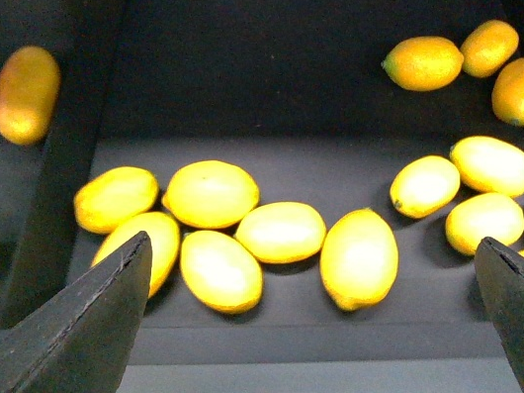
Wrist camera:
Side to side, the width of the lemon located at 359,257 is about 7.1 cm.
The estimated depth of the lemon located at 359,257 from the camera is 33.3 cm.
